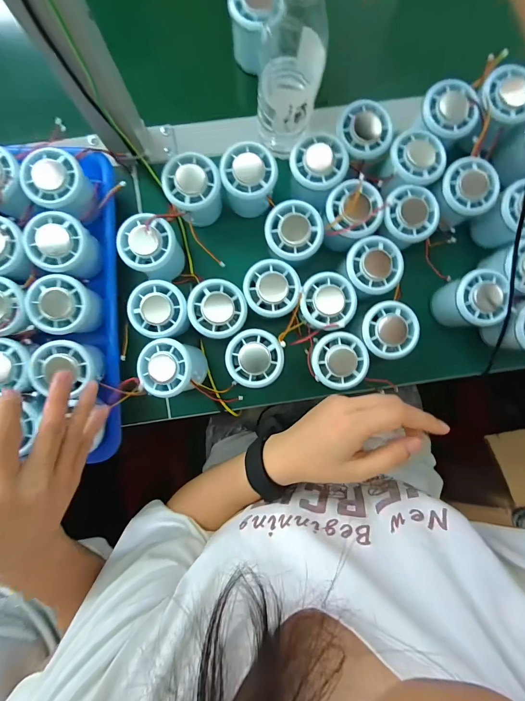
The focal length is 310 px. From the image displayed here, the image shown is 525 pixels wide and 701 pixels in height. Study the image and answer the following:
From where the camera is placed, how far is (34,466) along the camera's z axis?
9.22 inches

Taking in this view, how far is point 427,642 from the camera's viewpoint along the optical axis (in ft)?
0.553

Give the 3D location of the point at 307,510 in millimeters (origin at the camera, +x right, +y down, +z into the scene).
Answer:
(42, 147, 289)

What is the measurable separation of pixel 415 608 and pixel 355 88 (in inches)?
29.14

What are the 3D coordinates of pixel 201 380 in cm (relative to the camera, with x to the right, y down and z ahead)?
(-6.6, 3.2, 34.0)

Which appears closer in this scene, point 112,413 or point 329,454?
point 329,454

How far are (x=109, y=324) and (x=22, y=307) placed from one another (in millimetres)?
76

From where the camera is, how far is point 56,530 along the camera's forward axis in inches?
10.46

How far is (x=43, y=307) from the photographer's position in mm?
303

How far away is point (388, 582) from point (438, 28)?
0.716 meters

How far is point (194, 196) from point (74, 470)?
275 millimetres

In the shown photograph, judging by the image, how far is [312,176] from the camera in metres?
0.317

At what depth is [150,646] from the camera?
200mm

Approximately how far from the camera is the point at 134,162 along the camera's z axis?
361 mm

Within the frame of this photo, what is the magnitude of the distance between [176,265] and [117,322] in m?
0.091

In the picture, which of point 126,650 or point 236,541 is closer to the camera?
point 126,650

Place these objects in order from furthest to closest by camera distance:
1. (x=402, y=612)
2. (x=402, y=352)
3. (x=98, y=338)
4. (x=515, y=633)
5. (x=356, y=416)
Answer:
(x=98, y=338) → (x=402, y=352) → (x=356, y=416) → (x=402, y=612) → (x=515, y=633)

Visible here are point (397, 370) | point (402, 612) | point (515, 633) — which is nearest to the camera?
point (515, 633)

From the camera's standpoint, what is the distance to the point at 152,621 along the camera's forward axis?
22.1 cm

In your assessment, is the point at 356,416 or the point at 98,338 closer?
the point at 356,416

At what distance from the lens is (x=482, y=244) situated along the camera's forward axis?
36.9cm

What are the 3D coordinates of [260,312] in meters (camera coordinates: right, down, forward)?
(-0.002, -0.039, 0.319)

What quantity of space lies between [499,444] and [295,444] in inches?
15.72
